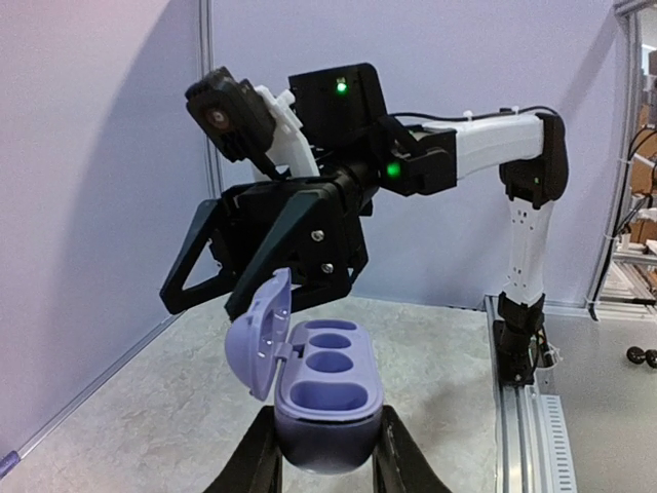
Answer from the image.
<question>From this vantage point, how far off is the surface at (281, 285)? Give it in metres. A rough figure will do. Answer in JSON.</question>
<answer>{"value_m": 0.10}</answer>
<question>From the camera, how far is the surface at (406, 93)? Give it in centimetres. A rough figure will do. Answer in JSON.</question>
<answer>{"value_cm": 71}</answer>
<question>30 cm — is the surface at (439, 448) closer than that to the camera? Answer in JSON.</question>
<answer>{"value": false}</answer>
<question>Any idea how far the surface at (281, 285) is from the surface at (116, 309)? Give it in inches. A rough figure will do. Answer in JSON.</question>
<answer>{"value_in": 27}</answer>
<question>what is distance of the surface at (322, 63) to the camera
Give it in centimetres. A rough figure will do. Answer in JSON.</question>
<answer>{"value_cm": 74}</answer>
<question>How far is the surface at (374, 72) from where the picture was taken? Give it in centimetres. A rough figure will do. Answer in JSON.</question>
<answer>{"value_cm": 26}</answer>
